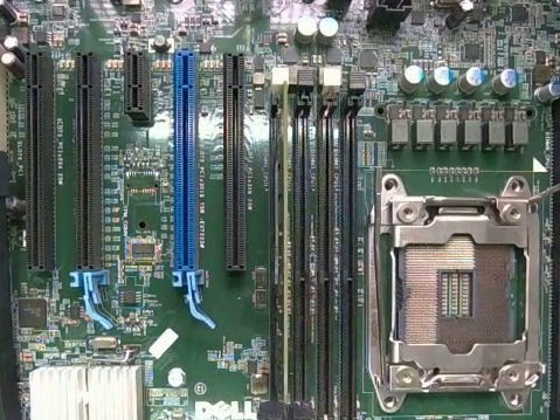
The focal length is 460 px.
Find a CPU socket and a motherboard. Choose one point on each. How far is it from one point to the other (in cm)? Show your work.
CPU socket: pixel (454, 266), depth ≈ 19.9 cm
Motherboard: pixel (275, 184), depth ≈ 19.7 cm
Gap across the image ≈ 8.5 cm
Depth gap = 19.9 - 19.7 = 0.2 cm
Distance = sqrt(gap across the image^2 + depth gap^2) = sqrt(8.5^2 + 0.2^2) = 8.5 cm
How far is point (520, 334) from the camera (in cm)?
20.2
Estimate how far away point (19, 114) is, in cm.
19.7
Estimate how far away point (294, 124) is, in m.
0.197
